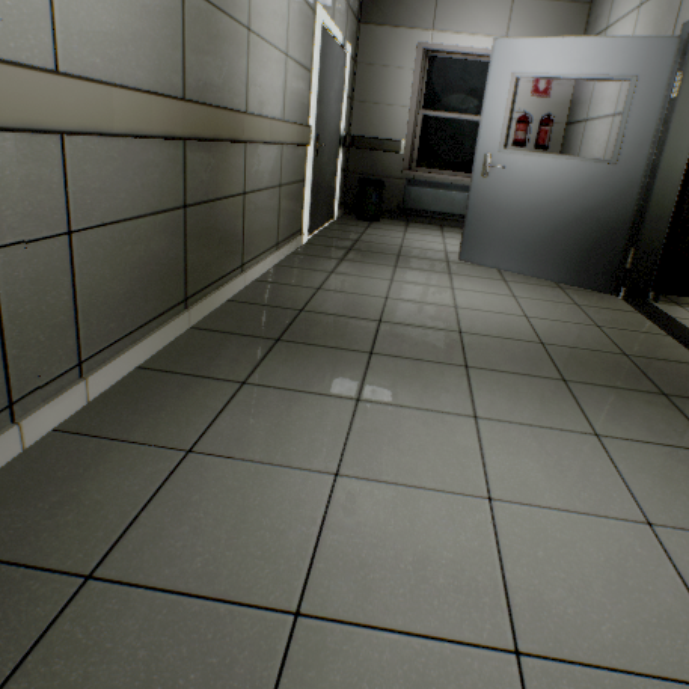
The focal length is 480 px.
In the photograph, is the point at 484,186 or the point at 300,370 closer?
the point at 300,370

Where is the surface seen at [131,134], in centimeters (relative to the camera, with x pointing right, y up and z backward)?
(-79, 79, -180)

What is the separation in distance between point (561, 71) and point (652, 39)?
0.66 metres

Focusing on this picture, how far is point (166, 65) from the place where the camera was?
2.02m

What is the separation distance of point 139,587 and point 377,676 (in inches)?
22.8

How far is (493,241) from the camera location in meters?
4.45

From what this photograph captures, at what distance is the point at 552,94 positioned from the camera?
6.09m

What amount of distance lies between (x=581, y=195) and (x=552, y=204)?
0.80 ft

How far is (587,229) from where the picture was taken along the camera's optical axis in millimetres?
3944

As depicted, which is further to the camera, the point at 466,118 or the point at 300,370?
the point at 466,118

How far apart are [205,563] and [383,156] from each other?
6477mm

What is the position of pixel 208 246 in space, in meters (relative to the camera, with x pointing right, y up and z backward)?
(-0.76, 0.57, -2.76)

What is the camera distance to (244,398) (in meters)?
2.04

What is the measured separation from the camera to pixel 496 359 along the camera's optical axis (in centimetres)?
260

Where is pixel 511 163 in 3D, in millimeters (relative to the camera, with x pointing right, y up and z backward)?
(1527, 1653, -4135)

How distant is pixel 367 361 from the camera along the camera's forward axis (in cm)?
246

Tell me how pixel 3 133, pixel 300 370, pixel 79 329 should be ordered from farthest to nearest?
1. pixel 300 370
2. pixel 79 329
3. pixel 3 133

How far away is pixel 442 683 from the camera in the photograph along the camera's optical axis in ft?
3.49

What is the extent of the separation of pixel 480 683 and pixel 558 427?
3.88ft

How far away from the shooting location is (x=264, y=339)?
102 inches

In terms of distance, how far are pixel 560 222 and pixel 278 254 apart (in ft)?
8.15

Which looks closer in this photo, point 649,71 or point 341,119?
point 649,71

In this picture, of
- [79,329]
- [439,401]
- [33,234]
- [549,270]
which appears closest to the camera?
[33,234]
